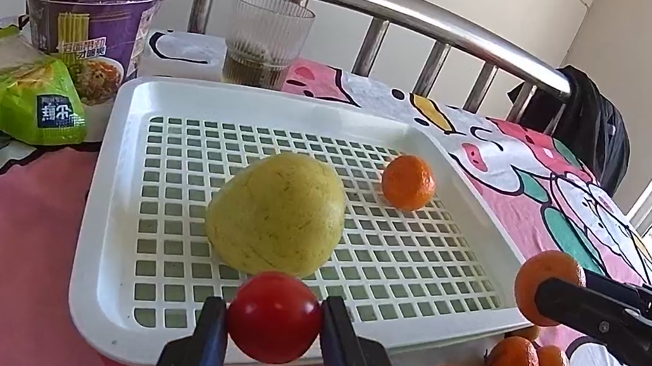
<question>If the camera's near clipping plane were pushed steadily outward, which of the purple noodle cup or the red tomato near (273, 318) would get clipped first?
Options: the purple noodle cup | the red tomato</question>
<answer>the red tomato</answer>
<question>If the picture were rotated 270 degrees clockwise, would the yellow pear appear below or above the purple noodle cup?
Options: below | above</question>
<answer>above</answer>
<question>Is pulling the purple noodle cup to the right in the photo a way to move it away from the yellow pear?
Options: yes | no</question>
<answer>no</answer>
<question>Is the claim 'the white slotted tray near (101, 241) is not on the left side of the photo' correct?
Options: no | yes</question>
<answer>no</answer>
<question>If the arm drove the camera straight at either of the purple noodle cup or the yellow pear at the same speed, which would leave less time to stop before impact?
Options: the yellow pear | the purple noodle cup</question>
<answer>the yellow pear</answer>
